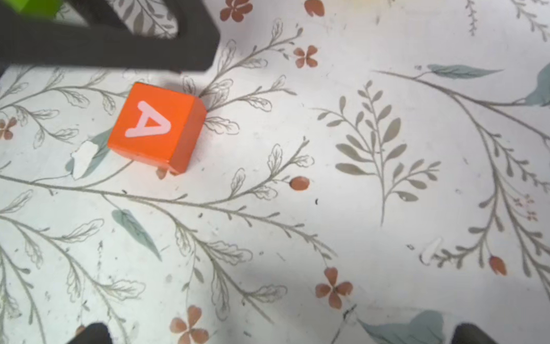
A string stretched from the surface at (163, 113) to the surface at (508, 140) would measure 13.8 centimetres.
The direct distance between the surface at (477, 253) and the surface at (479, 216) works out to 1.3 centimetres.
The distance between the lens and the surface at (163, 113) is 14.3 centimetres.
